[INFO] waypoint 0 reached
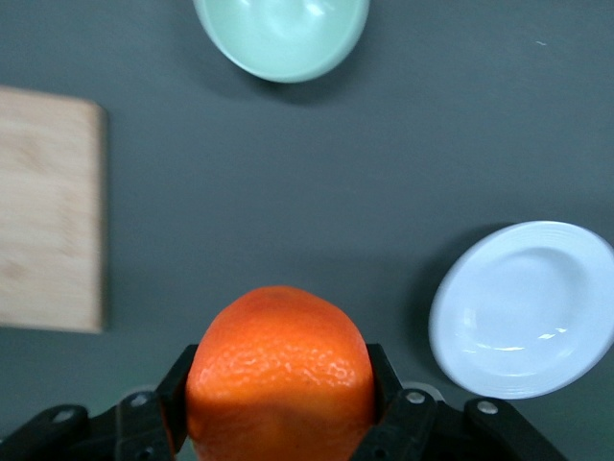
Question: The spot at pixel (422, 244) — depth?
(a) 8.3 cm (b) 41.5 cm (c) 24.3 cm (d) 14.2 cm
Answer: (b) 41.5 cm

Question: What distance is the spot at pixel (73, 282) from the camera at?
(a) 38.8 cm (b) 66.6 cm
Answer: (a) 38.8 cm

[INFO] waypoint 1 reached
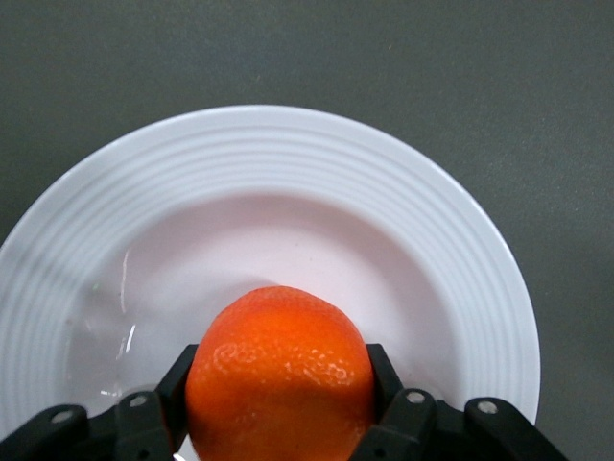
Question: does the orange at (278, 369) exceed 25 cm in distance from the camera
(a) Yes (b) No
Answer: (b) No

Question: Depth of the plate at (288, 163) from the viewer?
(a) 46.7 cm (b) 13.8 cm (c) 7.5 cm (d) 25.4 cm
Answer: (b) 13.8 cm

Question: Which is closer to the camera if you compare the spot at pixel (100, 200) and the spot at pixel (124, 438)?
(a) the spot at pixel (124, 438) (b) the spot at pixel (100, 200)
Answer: (a) the spot at pixel (124, 438)

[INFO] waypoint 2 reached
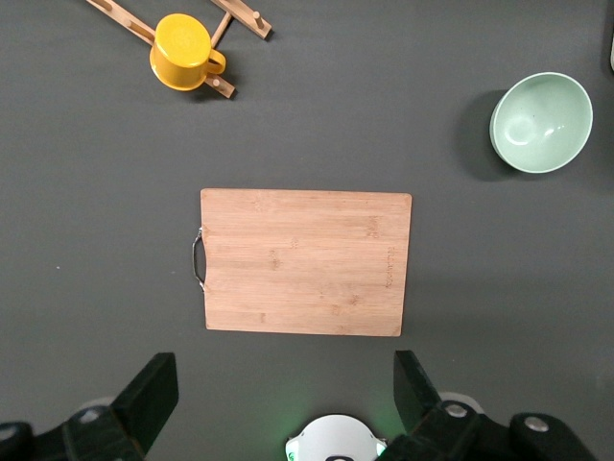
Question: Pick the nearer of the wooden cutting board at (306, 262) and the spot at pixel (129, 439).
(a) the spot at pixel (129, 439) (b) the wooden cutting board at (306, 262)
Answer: (a) the spot at pixel (129, 439)

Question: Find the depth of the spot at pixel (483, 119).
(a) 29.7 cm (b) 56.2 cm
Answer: (b) 56.2 cm

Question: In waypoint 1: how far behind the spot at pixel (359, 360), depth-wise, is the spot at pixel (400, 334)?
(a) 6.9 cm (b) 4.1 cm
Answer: (b) 4.1 cm

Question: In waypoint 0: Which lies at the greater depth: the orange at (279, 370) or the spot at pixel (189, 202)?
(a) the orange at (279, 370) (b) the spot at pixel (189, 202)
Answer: (b) the spot at pixel (189, 202)

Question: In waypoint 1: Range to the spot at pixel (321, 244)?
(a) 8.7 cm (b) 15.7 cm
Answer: (b) 15.7 cm

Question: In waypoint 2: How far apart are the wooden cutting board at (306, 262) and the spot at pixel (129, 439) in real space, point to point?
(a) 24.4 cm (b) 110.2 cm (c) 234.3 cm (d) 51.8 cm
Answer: (d) 51.8 cm

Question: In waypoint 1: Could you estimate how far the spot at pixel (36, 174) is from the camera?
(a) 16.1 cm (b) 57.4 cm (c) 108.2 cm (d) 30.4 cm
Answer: (a) 16.1 cm

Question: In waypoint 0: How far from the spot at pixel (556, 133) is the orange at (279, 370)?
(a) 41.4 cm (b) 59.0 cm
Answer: (a) 41.4 cm

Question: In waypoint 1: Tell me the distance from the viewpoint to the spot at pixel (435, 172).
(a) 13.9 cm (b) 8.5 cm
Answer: (a) 13.9 cm

